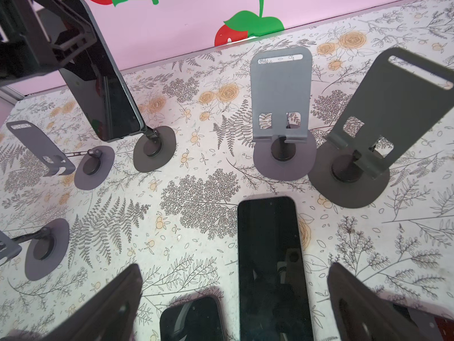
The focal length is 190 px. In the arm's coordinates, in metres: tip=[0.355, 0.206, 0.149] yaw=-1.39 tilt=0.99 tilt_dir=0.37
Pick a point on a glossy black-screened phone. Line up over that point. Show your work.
Glossy black-screened phone: pixel (274, 306)
Spot straight below the gripper: (265, 276)
Offset right in the picture ≈ 0.007 m
Offset up in the picture ≈ -0.026 m
Picture right, in the arm's axes = (cos(yaw), sin(yaw)) = (cos(-1.39), sin(-1.39)) = (0.180, -0.984)
Picture up, in the arm's axes = (-sin(yaw), cos(yaw)) = (0.984, 0.180)
Move = offset right * picture right + offset up * picture up = 0.007 * (0.180, -0.984) + (-0.026) * (0.984, 0.180) = (-0.024, -0.012) m
Goal = tip + move = (0.355, 0.206) + (-0.024, -0.012) = (0.331, 0.194) m
Distance to move = sqrt((-0.024)^2 + (-0.012)^2) = 0.027 m
Already lined up (within 0.02 m)? 0.027 >= 0.02, so no
